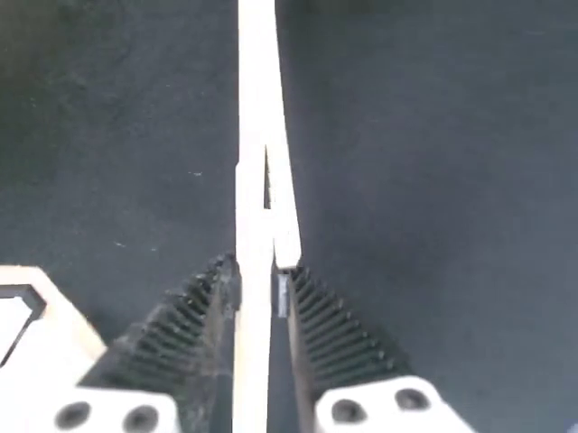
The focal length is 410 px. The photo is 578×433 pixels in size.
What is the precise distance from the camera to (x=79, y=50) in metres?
0.166

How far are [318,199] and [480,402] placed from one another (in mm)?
194

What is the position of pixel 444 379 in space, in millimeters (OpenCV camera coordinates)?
(105, 110, 268)

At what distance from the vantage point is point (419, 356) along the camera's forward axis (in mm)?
257

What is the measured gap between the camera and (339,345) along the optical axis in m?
0.092

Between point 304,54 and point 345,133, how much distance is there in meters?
0.042

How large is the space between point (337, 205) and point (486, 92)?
96mm

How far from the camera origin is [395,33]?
7.57 inches

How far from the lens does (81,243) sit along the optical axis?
0.624 ft

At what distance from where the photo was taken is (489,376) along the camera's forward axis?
276mm

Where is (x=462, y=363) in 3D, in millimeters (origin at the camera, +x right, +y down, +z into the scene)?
(116, 99, 267)

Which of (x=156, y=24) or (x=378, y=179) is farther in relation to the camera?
(x=378, y=179)

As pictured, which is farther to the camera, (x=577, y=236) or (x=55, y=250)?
(x=577, y=236)

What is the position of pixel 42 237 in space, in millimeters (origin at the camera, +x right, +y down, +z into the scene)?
(-108, 12, 185)

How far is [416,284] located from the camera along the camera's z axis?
0.790 feet

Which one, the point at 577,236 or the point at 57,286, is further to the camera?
the point at 577,236

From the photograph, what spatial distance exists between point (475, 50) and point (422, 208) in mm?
83

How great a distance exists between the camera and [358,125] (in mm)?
202

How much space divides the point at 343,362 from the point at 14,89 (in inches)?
6.50

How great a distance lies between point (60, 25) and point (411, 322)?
0.765 feet

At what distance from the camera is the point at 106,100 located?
174 millimetres
